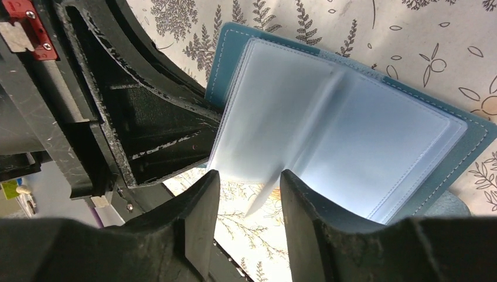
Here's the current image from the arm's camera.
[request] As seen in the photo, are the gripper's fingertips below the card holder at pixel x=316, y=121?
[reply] yes
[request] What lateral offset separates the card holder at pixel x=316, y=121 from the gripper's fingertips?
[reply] right by 4.2 cm
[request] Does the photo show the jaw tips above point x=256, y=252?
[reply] yes
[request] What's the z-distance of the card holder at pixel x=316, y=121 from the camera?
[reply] 16.0 cm
